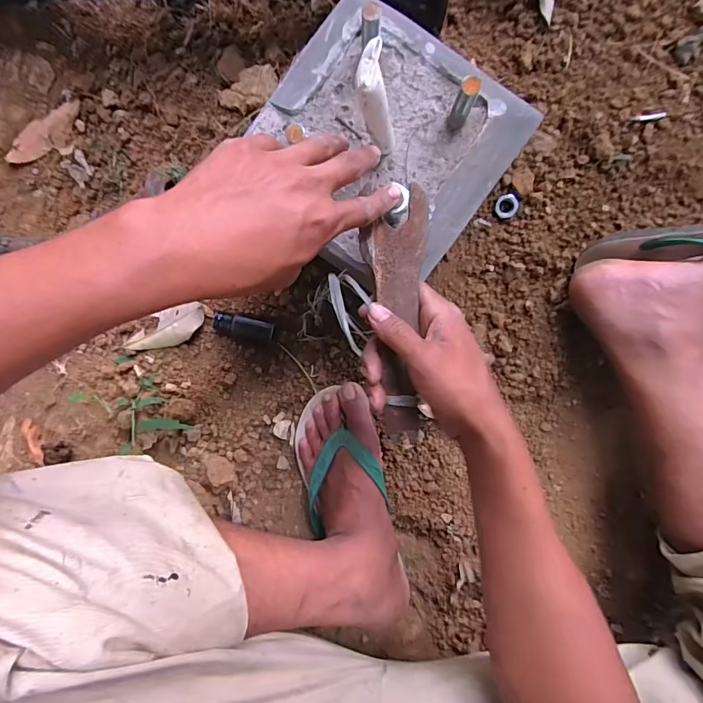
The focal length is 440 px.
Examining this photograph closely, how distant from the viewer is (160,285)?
8.75 inches

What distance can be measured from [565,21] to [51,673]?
716 mm

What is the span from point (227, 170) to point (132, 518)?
241mm

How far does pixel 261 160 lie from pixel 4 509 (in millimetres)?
261

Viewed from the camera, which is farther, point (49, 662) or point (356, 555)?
point (356, 555)

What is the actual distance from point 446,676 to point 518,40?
664 mm

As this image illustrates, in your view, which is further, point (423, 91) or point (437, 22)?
point (437, 22)

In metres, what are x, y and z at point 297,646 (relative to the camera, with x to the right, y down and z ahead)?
(-0.049, 0.266, 0.396)

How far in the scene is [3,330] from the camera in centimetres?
20.4

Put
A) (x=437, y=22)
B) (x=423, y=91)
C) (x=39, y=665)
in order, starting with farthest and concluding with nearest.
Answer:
(x=437, y=22) → (x=423, y=91) → (x=39, y=665)

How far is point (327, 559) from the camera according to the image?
1.341ft

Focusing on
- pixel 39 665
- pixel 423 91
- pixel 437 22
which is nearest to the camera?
pixel 39 665

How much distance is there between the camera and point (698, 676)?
368mm

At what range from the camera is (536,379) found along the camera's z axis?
1.662 feet

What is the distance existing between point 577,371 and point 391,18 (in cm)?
40.7

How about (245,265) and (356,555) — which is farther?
(356,555)

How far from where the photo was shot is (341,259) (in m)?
0.40

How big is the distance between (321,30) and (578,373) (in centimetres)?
43.9

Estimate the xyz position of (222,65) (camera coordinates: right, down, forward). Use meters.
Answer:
(-0.153, -0.340, 0.520)

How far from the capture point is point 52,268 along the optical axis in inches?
8.27

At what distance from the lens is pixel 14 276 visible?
207mm

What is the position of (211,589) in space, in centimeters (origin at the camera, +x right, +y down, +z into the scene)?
(-9.8, 16.6, 30.6)

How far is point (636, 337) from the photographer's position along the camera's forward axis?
428 millimetres
